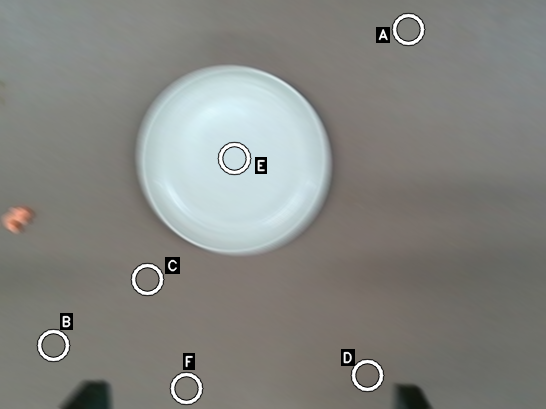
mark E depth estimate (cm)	53.1
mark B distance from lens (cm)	58.7
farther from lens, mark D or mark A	mark D
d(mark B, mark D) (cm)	38.6
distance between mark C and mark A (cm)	40.1
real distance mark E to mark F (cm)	29.6
